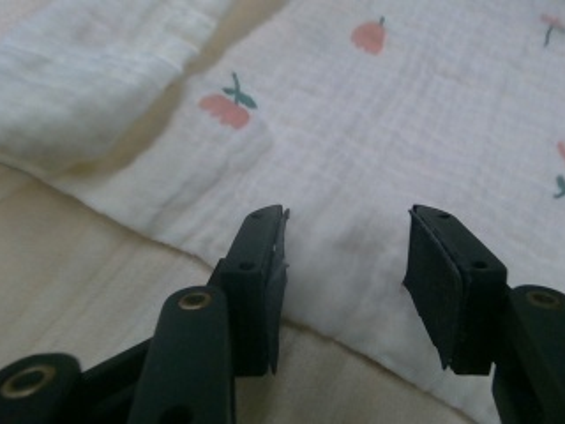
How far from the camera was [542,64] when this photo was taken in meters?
0.202

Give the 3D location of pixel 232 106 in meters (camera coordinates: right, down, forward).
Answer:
(-0.021, -0.046, 0.169)

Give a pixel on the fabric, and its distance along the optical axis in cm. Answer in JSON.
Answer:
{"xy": [431, 133], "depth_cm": 17.1}

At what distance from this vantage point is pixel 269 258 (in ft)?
0.252

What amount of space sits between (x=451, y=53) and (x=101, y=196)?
18.3 cm

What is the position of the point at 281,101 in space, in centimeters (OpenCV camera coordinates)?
(0.0, -5.0, 17.3)

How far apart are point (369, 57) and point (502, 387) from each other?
0.547 feet

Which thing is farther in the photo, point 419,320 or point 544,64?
point 544,64

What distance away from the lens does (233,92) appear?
173 mm

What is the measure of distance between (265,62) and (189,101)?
0.042 metres

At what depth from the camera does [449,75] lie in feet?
0.627

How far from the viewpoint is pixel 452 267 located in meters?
0.072

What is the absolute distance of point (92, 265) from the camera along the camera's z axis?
0.133 m

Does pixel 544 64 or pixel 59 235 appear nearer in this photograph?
pixel 59 235

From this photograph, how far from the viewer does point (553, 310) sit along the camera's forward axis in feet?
0.198

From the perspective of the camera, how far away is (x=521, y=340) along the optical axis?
0.192 feet

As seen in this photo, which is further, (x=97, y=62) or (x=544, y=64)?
(x=544, y=64)

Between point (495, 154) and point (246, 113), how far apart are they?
115 mm
